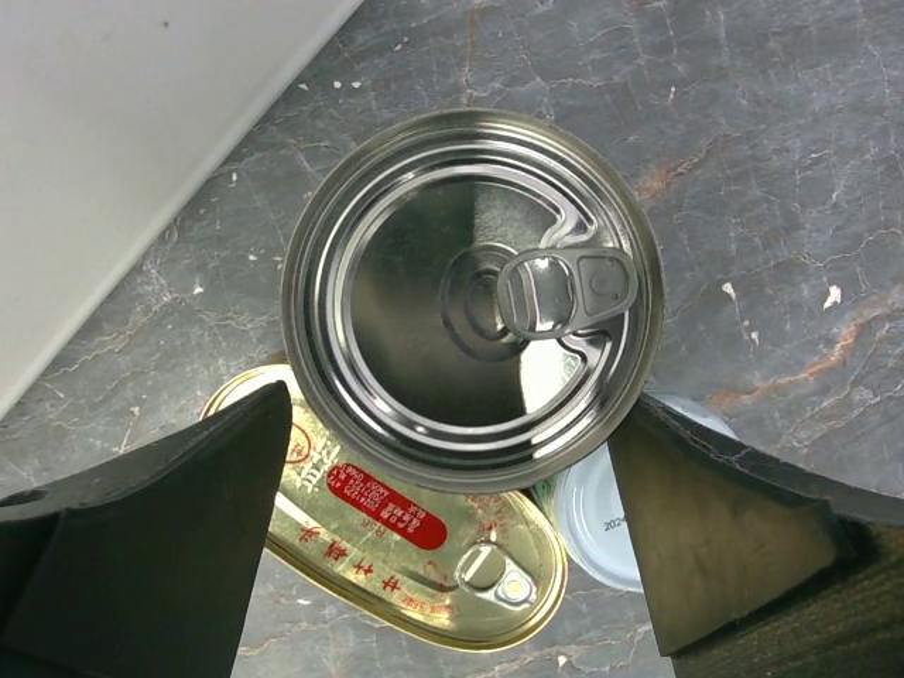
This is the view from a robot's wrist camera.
<question>Which way is the round can near (582, 502) from the fingertips, left or right, and how far, in cm? Roughly is fine.</question>
<answer>Right: 4 cm.</answer>
